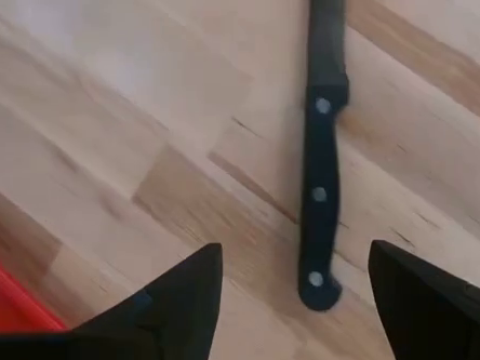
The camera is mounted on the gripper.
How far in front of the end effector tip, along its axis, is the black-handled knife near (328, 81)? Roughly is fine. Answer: ~0.08 m
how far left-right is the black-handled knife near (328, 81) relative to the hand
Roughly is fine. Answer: right by 0.02 m
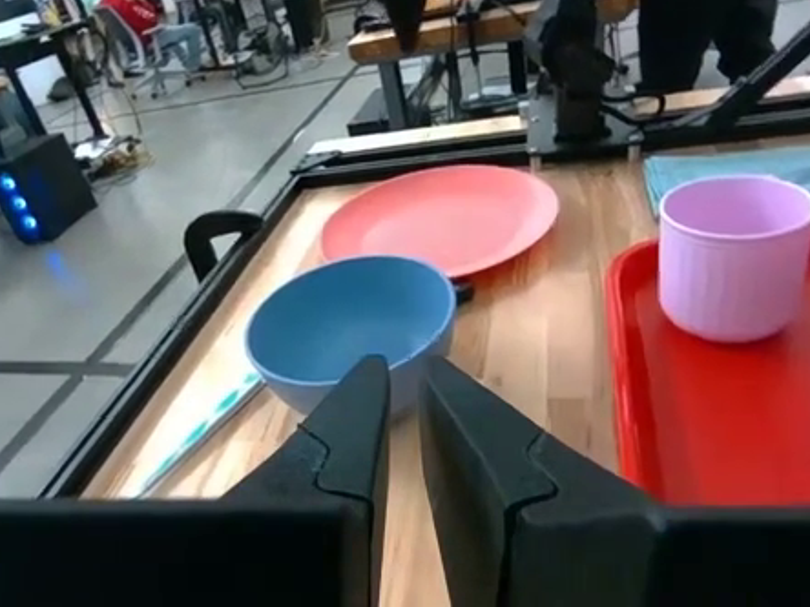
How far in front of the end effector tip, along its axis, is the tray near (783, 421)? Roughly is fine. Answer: ~0.20 m
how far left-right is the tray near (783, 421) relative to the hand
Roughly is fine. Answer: right by 0.24 m
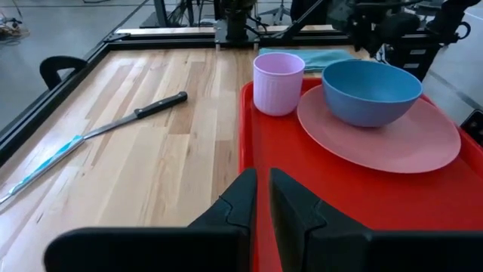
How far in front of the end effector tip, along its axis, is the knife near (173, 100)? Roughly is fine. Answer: ~0.38 m
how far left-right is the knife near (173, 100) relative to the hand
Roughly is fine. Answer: left by 0.15 m
